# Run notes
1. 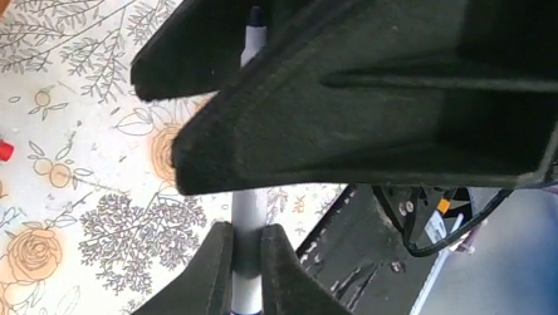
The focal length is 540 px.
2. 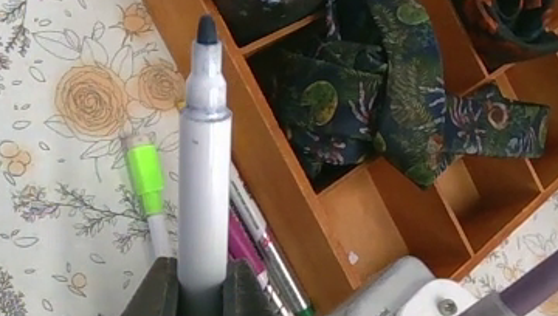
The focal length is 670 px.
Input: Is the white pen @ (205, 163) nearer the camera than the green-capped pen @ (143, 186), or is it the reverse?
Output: the white pen
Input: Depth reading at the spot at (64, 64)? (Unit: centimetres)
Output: 33.6 cm
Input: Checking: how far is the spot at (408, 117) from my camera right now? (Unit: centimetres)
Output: 33.7 cm
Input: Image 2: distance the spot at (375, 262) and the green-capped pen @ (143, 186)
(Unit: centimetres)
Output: 16.1 cm
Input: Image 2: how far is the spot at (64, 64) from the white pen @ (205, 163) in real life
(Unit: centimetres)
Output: 25.0 cm
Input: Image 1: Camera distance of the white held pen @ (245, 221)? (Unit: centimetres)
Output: 12.9 cm
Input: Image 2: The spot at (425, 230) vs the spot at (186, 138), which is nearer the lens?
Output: the spot at (186, 138)
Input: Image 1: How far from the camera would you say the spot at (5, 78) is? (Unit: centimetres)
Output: 27.0 cm
